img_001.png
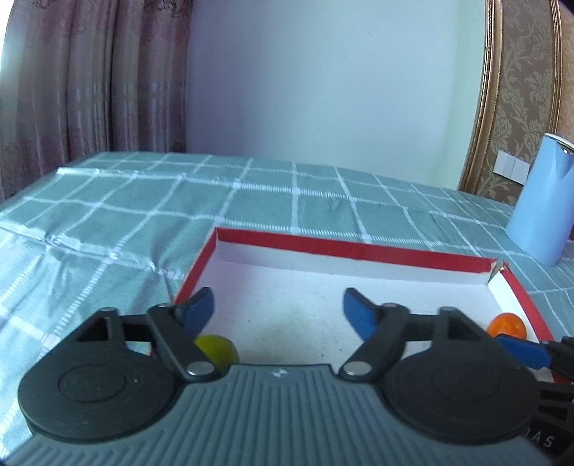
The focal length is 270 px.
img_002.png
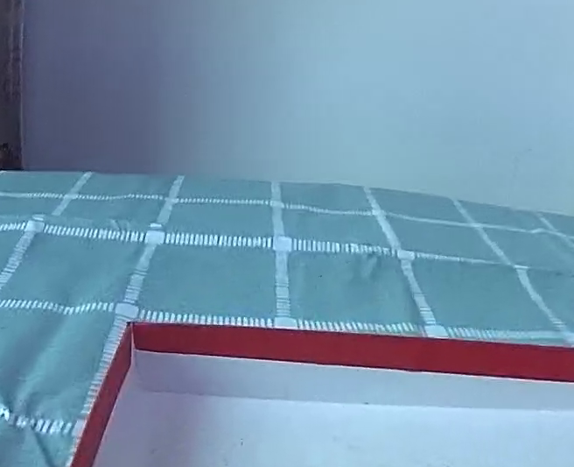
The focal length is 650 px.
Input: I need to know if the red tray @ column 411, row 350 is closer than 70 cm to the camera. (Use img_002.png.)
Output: yes
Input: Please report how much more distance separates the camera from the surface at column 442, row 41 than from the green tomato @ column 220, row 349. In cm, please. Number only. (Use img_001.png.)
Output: 55.4
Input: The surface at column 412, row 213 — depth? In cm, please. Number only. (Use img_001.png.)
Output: 40.0
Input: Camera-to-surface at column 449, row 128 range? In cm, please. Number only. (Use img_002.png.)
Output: 109.3
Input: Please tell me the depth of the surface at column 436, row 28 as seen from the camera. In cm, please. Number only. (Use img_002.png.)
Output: 104.5
